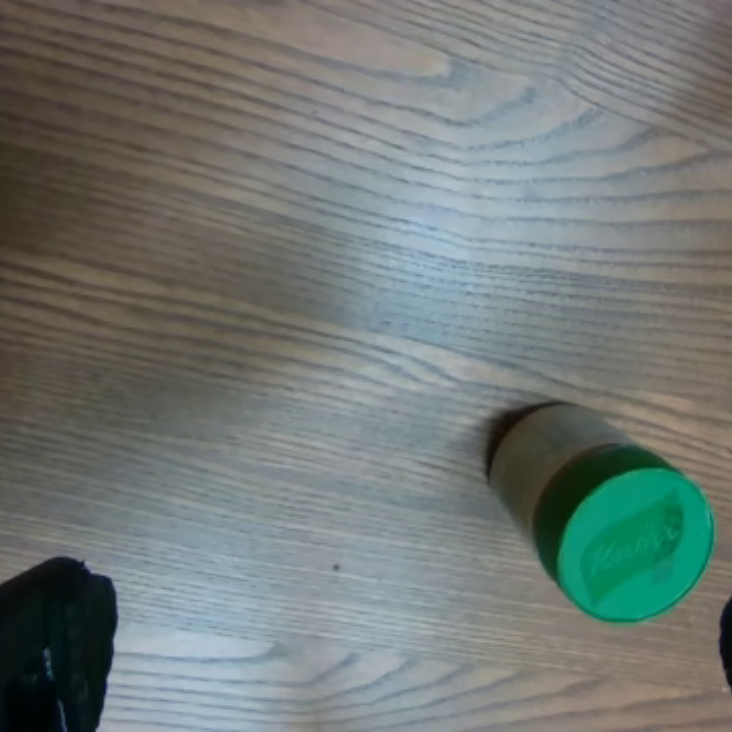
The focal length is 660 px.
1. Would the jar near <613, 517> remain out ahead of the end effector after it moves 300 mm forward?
no
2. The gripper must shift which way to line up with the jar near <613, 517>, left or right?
right
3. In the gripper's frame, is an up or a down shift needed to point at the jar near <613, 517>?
down
